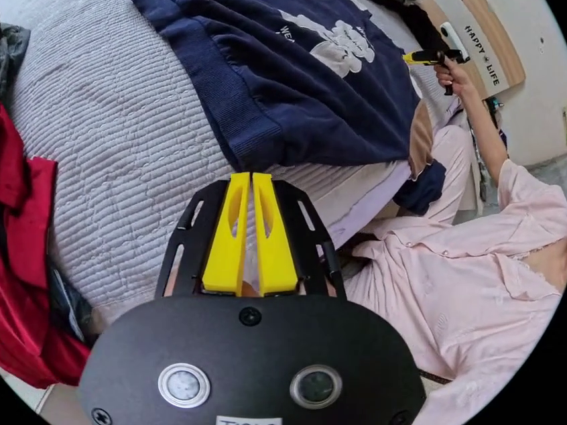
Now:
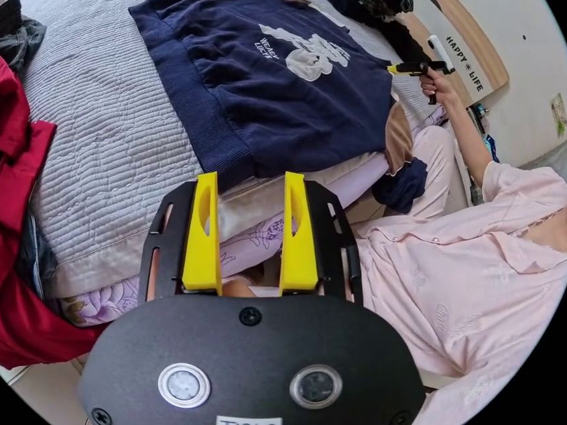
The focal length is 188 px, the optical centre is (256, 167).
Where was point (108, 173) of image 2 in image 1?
[130, 218]
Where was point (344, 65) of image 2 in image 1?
[370, 60]
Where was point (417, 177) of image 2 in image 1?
[436, 182]
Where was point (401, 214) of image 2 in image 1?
[416, 215]
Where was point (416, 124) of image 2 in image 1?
[436, 121]
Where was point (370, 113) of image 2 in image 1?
[397, 116]
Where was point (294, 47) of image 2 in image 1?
[320, 39]
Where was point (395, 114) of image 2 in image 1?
[420, 114]
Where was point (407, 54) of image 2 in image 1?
[426, 42]
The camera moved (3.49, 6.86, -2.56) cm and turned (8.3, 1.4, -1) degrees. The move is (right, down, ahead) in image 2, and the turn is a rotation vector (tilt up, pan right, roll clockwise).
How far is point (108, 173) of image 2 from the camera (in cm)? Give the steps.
In image 1: (130, 218)
Lens distortion: too large to triangulate
Estimated depth ≈ 18.1 cm
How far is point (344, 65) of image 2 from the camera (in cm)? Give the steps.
In image 1: (370, 60)
Lens distortion: too large to triangulate
Estimated depth ≈ 39.2 cm
